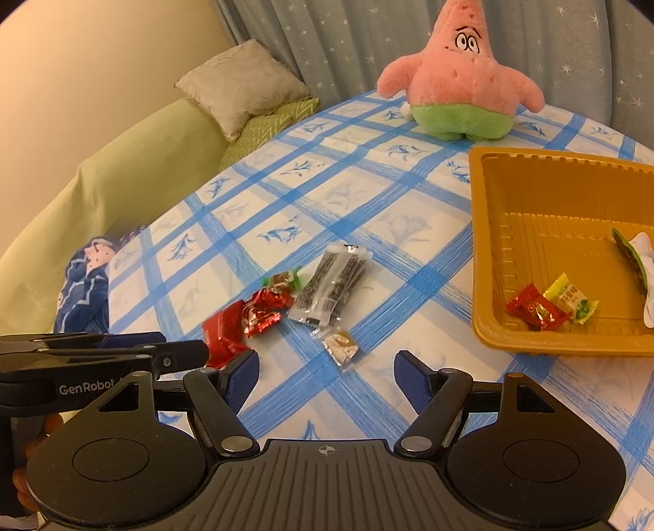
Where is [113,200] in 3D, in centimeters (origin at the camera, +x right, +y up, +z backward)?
(-88.1, 34.1, -100.9)

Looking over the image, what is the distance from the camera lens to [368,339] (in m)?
0.238

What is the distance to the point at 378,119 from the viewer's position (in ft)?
1.679

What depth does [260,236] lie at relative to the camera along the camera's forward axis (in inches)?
14.63

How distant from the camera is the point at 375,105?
1.875 feet

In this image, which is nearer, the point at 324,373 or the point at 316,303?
the point at 324,373

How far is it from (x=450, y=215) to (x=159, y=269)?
0.392 meters

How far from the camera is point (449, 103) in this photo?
32.9 centimetres

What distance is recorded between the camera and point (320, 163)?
1.478ft

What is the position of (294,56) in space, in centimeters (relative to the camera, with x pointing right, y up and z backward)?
(-13.2, 93.8, -101.5)

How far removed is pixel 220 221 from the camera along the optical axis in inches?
16.79

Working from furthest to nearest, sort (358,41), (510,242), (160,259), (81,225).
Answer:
1. (81,225)
2. (358,41)
3. (160,259)
4. (510,242)

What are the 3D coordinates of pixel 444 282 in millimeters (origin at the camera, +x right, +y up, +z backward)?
(103, 1, -252)

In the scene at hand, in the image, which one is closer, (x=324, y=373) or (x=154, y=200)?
(x=324, y=373)

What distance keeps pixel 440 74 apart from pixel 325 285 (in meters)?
0.316

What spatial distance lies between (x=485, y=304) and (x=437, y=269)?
0.108 metres

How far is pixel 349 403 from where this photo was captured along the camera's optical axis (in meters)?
0.208

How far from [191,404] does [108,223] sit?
52.46 inches

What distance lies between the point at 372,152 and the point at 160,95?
1305mm

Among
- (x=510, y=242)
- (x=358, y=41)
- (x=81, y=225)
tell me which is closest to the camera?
(x=510, y=242)

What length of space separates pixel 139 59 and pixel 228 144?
0.702m

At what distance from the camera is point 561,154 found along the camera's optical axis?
0.699ft

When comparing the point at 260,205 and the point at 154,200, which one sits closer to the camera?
the point at 260,205
